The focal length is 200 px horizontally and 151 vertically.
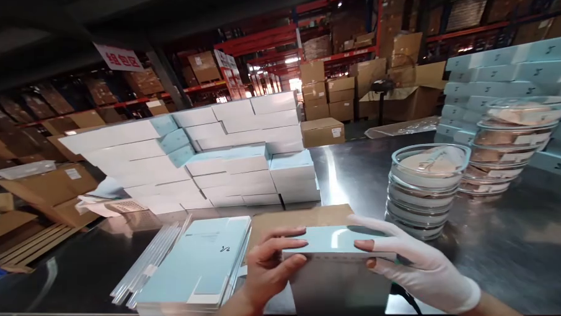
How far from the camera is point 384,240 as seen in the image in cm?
21.8

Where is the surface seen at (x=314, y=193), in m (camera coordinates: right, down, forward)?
(0.116, 0.163, 0.669)

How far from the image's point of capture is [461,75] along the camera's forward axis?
38.43 inches

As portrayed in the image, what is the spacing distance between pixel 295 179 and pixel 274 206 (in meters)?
0.203

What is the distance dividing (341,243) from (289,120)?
1.835 ft

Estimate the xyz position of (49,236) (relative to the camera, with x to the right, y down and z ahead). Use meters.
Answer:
(-2.466, 1.095, 1.865)

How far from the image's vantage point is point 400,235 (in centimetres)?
22.9

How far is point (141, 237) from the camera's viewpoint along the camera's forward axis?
0.942 m

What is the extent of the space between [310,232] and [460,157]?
37.2cm

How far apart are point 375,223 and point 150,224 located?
42.48 inches

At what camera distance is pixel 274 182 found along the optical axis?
25.71 inches

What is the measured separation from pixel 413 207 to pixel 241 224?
452mm

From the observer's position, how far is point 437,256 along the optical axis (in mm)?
200

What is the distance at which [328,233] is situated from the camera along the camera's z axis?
0.263 m

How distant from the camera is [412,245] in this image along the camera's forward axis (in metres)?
0.209

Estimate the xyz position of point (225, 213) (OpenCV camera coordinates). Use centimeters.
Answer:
(-23.3, 31.0, 78.4)

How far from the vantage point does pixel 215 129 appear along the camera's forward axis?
2.529 feet

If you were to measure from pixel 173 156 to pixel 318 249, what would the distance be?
1.945 feet
